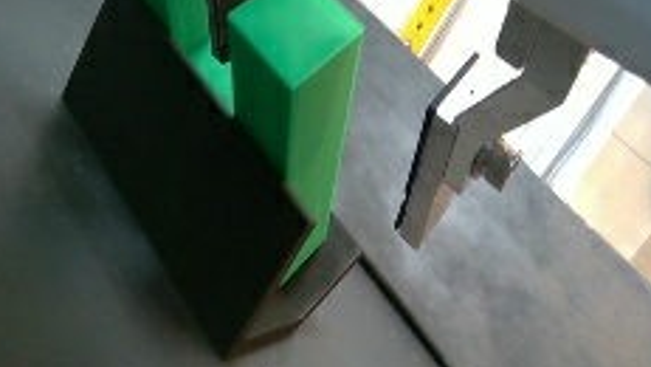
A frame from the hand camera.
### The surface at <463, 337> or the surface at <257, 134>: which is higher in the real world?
surface at <257, 134>

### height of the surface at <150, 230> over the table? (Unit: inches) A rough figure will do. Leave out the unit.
0

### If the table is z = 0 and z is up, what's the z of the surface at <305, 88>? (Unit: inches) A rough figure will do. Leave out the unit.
3

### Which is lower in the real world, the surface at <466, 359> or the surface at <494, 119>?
surface at <466, 359>

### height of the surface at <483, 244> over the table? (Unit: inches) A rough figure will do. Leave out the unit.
3

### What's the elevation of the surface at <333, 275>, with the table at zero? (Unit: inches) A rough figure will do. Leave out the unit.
1

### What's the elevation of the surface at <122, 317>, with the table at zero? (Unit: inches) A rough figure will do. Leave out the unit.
0

